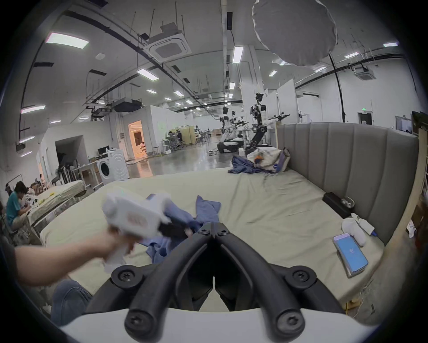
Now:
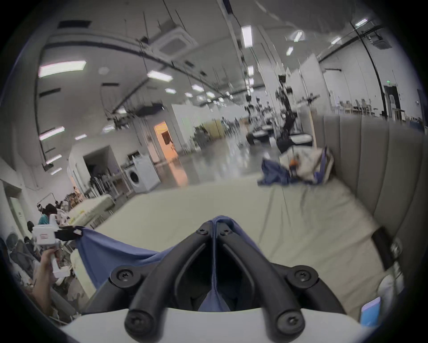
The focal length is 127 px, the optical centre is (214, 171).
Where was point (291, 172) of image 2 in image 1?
[256, 164]
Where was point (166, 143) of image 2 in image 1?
[137, 143]
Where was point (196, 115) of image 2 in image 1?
[171, 119]
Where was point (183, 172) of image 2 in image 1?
[150, 173]
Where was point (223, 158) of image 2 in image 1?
[193, 162]
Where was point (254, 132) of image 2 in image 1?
[225, 142]
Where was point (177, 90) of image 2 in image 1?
[158, 92]
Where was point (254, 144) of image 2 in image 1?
[224, 152]
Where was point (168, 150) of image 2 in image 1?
[138, 151]
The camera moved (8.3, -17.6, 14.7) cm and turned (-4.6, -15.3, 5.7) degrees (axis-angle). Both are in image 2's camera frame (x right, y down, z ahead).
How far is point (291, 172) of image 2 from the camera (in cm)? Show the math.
In image 1: (256, 164)
Lens distortion: too large to triangulate
Depth ≈ 69.3 cm
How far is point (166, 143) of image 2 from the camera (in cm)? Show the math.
In image 1: (137, 143)
Lens distortion: too large to triangulate
Depth ≈ 735.9 cm
